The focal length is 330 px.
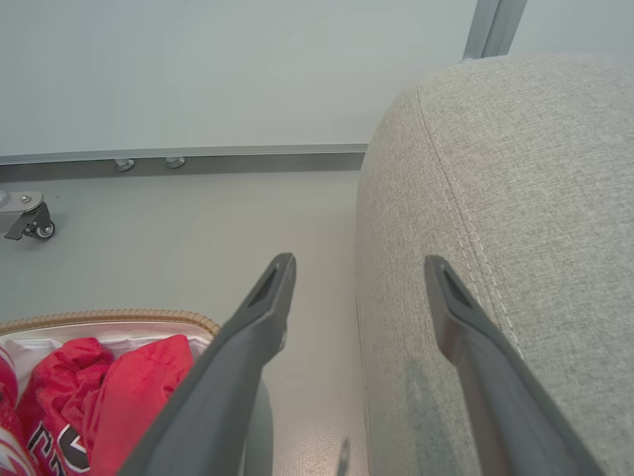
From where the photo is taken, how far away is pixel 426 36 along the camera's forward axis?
0.48 m

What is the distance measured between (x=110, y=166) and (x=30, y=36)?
0.29 meters

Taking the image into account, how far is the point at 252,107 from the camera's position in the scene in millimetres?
576

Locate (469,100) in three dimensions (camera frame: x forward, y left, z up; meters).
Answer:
(0.217, -0.107, 0.097)

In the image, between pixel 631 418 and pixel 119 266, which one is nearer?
pixel 631 418

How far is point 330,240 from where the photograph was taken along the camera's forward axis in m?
0.57

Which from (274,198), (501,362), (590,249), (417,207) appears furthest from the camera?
(274,198)

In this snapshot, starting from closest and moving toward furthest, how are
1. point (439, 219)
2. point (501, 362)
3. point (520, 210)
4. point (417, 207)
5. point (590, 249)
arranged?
point (501, 362)
point (590, 249)
point (520, 210)
point (439, 219)
point (417, 207)

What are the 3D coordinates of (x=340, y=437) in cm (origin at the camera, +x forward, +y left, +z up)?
(38.4, -2.8, -24.0)

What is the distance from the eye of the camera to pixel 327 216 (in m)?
0.61

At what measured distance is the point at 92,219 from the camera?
638mm

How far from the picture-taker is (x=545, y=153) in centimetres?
16.6

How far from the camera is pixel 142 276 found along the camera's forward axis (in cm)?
55.0

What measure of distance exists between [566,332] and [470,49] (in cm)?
52.9

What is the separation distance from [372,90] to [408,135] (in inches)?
14.14

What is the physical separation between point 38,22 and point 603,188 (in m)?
0.69

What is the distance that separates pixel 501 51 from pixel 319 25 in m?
0.29

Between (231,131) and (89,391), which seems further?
(231,131)

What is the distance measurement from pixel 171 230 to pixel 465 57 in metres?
0.59

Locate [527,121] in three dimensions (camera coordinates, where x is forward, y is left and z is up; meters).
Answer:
(0.185, -0.129, 0.072)

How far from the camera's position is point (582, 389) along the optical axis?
0.339ft

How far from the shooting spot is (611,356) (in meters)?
0.10

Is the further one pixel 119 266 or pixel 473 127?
pixel 119 266
